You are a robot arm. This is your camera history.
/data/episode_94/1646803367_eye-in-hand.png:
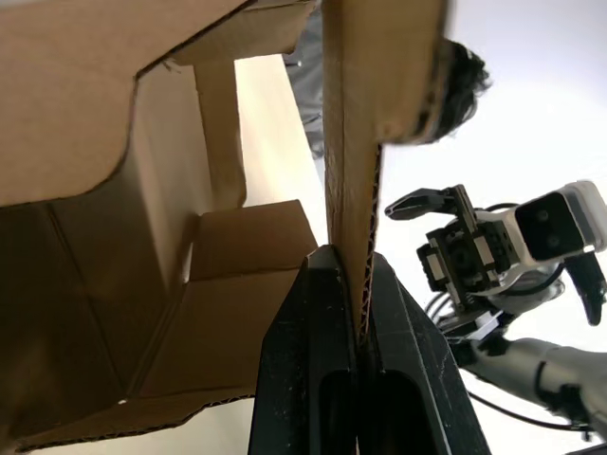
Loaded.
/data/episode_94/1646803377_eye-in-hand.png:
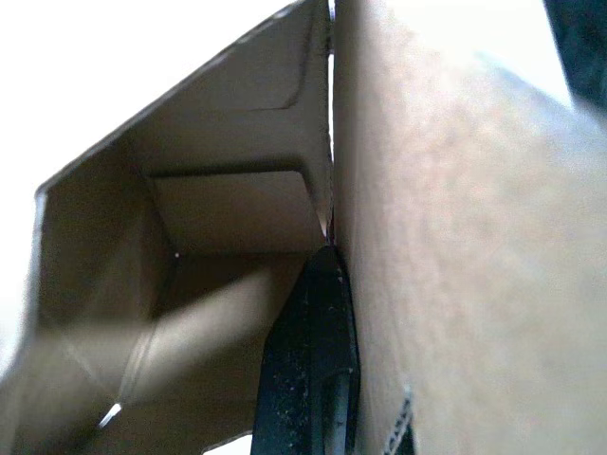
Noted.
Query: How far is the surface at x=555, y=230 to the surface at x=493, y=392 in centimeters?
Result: They're about 1.6 centimetres apart.
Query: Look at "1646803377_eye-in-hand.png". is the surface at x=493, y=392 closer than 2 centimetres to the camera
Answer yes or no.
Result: No.
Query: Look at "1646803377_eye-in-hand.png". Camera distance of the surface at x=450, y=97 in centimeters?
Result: Somewhere near 4.0 centimetres.
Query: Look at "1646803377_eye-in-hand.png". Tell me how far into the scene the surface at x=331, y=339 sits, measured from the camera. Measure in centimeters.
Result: Close to 6.1 centimetres.
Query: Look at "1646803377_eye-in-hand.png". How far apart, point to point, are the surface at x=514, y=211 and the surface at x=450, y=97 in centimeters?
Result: They're about 1.5 centimetres apart.
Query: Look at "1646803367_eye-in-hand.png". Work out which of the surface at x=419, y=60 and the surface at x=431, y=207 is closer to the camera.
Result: Looks like the surface at x=419, y=60.
